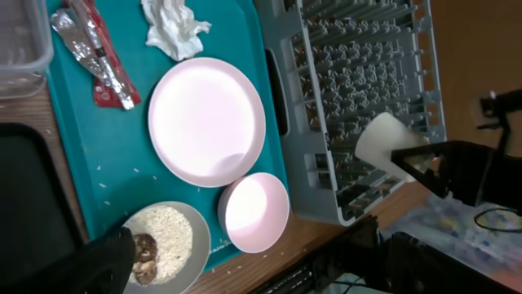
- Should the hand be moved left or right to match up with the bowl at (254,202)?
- Left
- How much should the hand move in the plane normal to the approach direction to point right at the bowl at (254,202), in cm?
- Left 1.1 cm / down 20.6 cm
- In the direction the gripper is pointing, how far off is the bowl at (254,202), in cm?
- 28.7 cm
